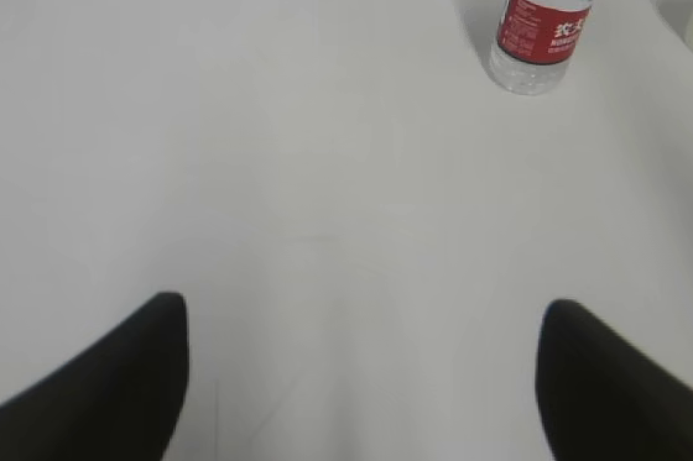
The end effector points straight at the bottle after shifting 12.9 cm right and 2.3 cm up.
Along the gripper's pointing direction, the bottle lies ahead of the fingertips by 33.3 cm.
